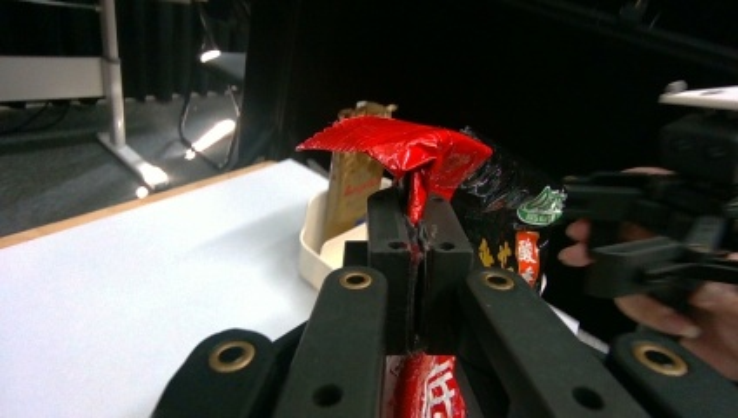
Tell me the distance from the camera to the spot at pixel column 402, row 397. [cm] 8.6
distance from the spot at pixel column 402, row 397 to the spot at pixel column 213, row 239, in cm? 39.8
Range to the spot at pixel column 416, row 371, in cm? 8.5
Range to the spot at pixel column 670, row 197, in cm? 22.5
Say which is more distant from the camera: the spot at pixel column 387, row 126 or the spot at pixel column 213, row 239. spot at pixel column 213, row 239
Distance between the spot at pixel column 387, row 126 and the spot at pixel column 629, row 220 please
[cm] 20.4
Work out how far the spot at pixel column 82, row 253 is from the camera's viewpoint. [cm] 37.1
